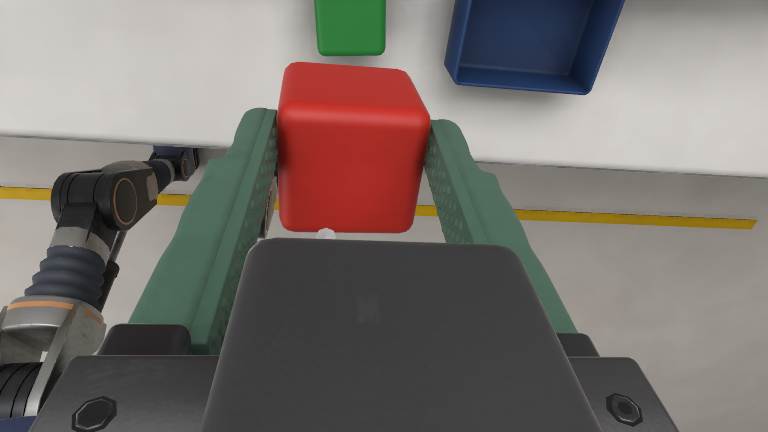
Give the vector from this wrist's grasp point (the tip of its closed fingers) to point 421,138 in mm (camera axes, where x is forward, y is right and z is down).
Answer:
(-11, 24, 3)

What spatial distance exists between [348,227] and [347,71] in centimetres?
6.0

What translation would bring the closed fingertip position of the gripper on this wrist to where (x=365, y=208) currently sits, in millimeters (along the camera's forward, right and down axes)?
(2, 4, 26)

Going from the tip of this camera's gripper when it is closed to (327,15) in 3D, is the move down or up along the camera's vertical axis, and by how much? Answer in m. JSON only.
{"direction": "up", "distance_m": 0.115}

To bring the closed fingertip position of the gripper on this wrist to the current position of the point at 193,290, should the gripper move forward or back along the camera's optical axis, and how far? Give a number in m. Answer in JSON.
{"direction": "back", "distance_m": 0.081}

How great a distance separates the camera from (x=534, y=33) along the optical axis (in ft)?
1.295

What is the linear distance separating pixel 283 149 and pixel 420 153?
0.046 metres

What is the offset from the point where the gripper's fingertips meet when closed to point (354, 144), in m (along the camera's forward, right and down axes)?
(-0.014, 0.001, 0.005)

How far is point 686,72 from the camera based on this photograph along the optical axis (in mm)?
429

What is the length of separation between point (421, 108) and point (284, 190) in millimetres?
55

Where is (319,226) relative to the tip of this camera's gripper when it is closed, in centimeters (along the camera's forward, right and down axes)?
(0.4, -1.3, 3.3)

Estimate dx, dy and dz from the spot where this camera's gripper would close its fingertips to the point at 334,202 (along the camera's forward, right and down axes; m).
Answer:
(-0.002, -0.007, 0.024)

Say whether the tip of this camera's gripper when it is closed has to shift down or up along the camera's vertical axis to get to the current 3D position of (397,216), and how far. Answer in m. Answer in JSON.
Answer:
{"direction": "down", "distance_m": 0.029}

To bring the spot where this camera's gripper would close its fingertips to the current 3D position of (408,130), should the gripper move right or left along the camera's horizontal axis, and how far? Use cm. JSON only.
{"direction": "right", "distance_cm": 1.9}

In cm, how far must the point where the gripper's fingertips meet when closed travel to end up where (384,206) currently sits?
2.8

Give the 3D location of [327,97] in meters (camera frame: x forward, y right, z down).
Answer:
(0.151, -0.019, -0.039)

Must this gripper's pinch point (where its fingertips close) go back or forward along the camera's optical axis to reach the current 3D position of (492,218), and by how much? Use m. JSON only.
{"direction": "back", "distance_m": 0.052}

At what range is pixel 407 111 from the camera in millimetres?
151

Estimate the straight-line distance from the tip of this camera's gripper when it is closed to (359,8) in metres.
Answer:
0.201

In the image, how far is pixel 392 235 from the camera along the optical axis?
1.532 meters
